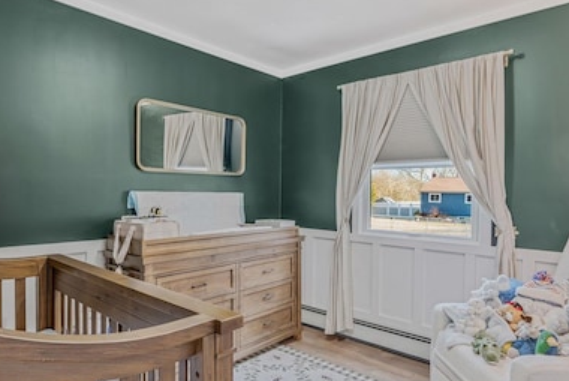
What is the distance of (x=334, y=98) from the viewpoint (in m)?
3.63

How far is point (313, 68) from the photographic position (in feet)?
12.4

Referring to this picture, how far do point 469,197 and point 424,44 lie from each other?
1.18 metres

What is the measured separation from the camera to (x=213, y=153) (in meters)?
3.39

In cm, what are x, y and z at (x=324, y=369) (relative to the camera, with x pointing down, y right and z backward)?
(124, 27, -285)

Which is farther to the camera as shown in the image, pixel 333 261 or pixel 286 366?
pixel 333 261

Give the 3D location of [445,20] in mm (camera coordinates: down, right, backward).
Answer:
(-1184, 1123, -2875)

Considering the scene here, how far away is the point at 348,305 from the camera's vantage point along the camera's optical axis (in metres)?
3.38

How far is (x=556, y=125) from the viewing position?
2.52 metres

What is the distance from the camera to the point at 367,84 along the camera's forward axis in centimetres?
333

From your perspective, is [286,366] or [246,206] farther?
[246,206]

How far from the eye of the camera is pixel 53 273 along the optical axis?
69.9 inches

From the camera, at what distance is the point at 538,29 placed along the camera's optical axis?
2.59 metres

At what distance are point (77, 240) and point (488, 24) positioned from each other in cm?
305

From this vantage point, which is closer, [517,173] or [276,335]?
[517,173]

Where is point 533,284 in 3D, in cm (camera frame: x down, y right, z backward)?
(51, 136, -225)

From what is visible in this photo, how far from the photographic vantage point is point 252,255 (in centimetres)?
306

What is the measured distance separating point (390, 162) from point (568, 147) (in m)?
1.18

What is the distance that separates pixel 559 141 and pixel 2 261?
301 cm

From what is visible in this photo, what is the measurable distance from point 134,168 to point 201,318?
83.2 inches

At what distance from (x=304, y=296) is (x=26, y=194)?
7.90ft
